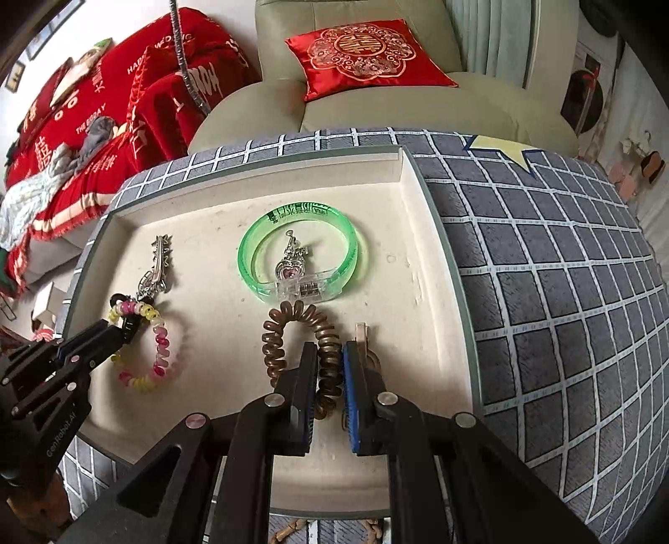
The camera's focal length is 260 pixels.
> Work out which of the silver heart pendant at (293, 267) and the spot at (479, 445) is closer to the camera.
The spot at (479, 445)
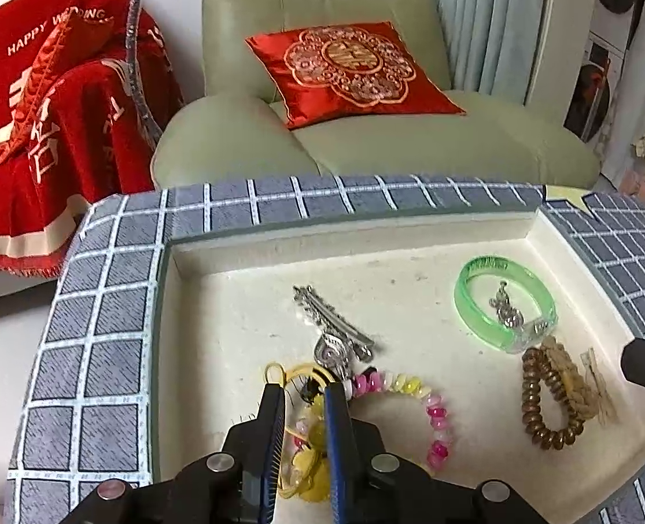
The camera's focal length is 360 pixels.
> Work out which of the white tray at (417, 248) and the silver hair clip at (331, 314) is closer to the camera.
The silver hair clip
